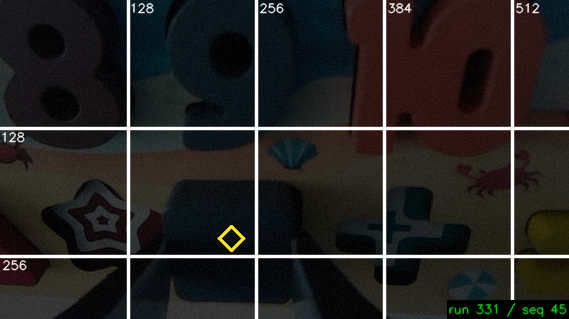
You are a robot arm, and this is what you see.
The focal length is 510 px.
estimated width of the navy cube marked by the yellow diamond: 3.0 cm.
